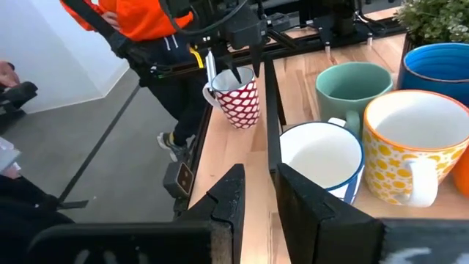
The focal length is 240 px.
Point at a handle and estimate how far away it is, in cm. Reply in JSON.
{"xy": [421, 166], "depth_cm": 19.5}
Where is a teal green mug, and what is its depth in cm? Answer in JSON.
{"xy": [352, 83], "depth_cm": 33.2}
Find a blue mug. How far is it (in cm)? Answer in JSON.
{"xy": [435, 63], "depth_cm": 30.0}
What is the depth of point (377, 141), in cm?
21.8
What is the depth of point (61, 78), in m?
2.88
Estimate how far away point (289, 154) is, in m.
0.24
